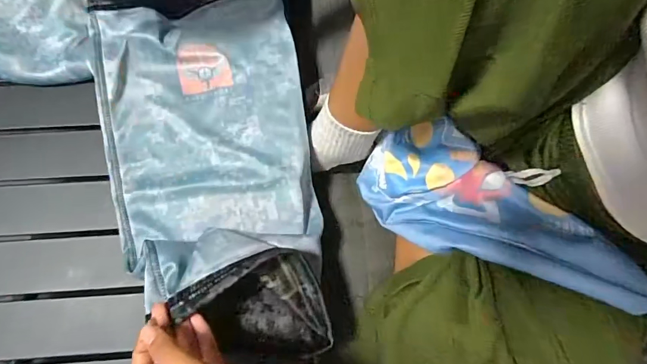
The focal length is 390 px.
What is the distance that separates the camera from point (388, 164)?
1.469 ft

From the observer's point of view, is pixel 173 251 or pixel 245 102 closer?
pixel 173 251

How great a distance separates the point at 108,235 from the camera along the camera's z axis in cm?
38.6

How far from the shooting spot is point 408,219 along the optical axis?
17.30 inches

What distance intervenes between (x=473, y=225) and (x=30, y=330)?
0.437 metres

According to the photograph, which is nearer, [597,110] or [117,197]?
[597,110]

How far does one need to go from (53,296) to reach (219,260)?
0.180 meters

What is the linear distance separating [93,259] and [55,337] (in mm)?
77

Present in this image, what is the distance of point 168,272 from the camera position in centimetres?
32.6

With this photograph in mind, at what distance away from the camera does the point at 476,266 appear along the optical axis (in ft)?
1.280

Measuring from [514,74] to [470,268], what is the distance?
20.3cm

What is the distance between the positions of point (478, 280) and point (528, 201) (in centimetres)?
10.0

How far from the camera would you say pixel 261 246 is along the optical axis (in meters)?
0.365

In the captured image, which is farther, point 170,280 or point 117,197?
point 117,197

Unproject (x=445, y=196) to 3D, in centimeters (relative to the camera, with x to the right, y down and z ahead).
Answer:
(13.0, 1.5, 43.9)

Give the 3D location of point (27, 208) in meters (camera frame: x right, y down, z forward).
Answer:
(-0.308, 0.027, 0.384)

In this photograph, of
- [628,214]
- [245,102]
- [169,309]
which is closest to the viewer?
[169,309]

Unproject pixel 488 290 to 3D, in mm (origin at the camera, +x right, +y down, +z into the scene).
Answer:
(148, 98, 375)

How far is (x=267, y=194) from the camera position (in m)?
0.416

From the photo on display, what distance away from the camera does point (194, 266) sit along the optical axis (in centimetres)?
33.1

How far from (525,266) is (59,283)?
44.0cm

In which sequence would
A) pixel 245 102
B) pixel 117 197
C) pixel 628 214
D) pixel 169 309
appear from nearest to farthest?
pixel 169 309 → pixel 628 214 → pixel 117 197 → pixel 245 102

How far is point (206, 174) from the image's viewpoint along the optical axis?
0.410 m
